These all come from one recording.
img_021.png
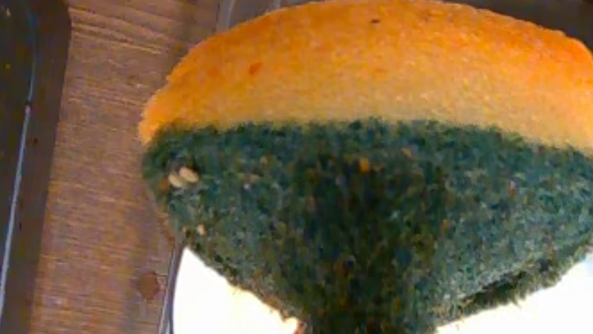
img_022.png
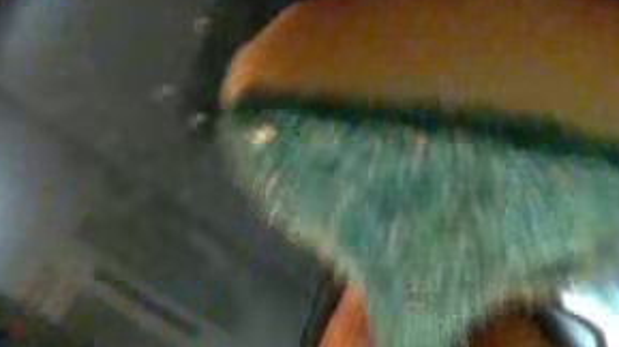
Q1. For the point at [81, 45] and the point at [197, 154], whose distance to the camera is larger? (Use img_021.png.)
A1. The point at [81, 45].

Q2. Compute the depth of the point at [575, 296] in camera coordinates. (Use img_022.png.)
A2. Approximately 0.12 m.

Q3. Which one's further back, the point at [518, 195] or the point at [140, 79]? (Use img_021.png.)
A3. The point at [140, 79].

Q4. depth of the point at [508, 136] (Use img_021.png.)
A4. Approximately 0.06 m.

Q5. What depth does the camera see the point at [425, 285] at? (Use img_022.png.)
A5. Approximately 0.08 m.

